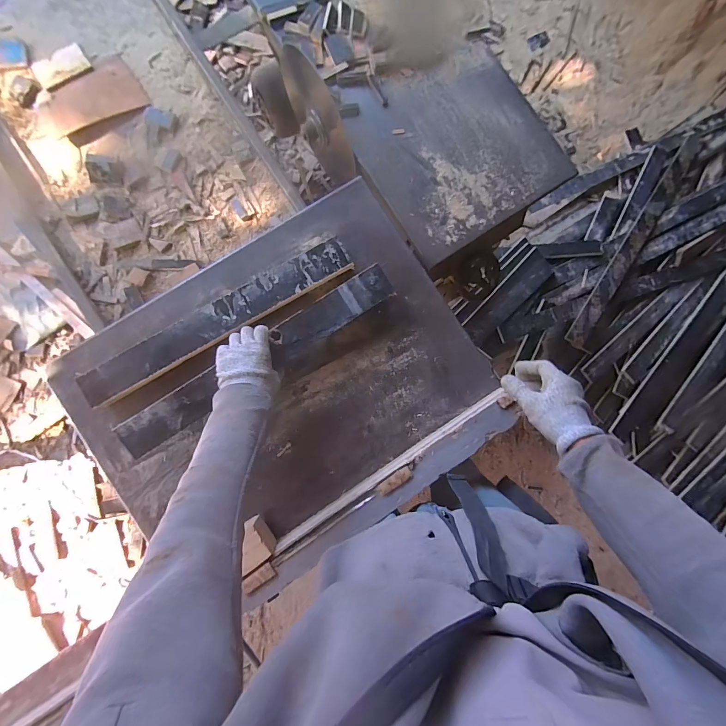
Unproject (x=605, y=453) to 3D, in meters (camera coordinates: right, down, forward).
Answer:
(0.293, 0.109, 0.429)

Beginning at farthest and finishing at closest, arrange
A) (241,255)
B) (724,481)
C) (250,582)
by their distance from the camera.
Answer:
(724,481)
(241,255)
(250,582)

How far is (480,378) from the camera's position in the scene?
710 millimetres

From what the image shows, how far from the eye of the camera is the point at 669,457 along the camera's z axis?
146.1 centimetres

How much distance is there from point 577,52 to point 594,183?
1.974 feet

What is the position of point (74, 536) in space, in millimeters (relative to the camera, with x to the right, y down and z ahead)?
(-1087, 654, 1341)

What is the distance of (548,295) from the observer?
4.542 ft

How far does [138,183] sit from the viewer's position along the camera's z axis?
775 mm

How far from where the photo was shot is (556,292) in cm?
139.1

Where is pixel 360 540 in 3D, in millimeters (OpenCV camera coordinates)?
(-3, 244, 490)

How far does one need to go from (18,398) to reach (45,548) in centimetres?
57.8

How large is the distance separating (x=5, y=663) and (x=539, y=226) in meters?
2.729

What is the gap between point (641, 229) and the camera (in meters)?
1.369

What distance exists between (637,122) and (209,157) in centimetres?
184.3

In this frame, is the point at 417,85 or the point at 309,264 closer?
the point at 309,264

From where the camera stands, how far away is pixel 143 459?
0.678 meters

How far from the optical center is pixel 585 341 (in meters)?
1.309

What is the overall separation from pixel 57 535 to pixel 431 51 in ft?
6.288

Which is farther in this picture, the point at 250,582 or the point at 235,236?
the point at 235,236

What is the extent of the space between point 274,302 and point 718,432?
1.796 m

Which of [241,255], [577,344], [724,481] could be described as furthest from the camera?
[724,481]

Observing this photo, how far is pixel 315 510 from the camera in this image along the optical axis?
0.694 m

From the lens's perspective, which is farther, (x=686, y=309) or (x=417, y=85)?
(x=686, y=309)
